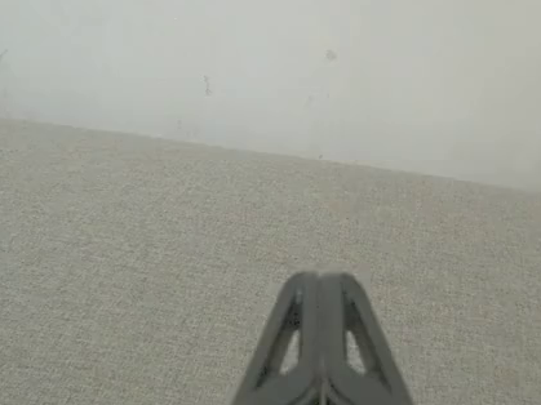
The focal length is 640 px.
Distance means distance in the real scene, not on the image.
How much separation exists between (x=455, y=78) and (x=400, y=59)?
2.05 inches

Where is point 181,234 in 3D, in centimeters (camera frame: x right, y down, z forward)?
(-5.4, 1.9, 39.1)

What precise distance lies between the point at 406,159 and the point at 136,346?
0.391 metres

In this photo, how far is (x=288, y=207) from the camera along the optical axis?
1.396ft

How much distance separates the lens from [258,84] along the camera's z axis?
628 mm

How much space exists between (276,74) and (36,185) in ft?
0.868

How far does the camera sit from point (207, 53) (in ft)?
2.044

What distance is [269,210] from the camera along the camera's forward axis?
42.1cm

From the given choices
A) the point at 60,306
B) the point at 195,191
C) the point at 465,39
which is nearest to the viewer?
the point at 60,306

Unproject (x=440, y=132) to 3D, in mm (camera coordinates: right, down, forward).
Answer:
(162, -67, 605)

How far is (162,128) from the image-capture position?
0.683 m

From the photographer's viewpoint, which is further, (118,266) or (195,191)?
(195,191)

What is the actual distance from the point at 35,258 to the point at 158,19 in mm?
326

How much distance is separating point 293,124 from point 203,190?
0.219 meters

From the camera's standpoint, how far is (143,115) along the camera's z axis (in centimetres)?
68.0

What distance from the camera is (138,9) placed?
61.7 cm

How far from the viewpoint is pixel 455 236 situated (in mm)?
402

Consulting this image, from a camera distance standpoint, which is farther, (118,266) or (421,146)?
(421,146)

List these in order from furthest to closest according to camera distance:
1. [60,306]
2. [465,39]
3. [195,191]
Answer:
[465,39]
[195,191]
[60,306]

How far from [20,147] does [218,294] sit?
0.234 metres

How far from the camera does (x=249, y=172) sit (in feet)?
1.541

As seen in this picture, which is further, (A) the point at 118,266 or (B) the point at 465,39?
(B) the point at 465,39

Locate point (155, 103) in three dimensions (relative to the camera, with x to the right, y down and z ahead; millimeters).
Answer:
(-118, -101, 670)
